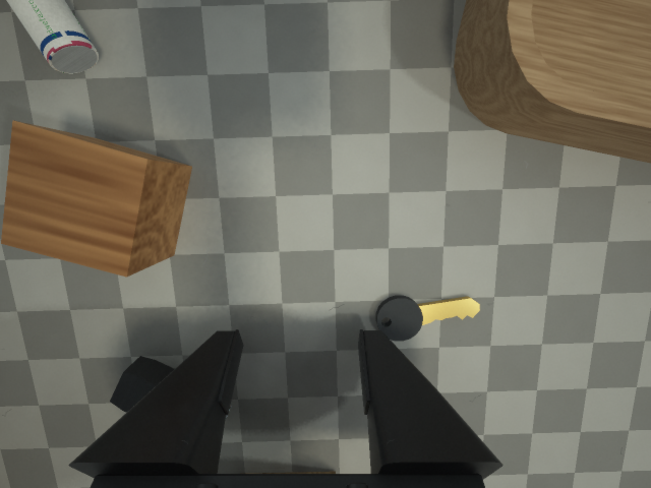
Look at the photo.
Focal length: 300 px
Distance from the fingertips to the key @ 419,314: 4.7 cm.
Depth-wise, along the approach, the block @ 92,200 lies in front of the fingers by 0.8 cm.
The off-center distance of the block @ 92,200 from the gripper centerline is 5.5 cm left.
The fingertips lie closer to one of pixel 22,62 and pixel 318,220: pixel 318,220.
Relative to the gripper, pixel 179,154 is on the left.
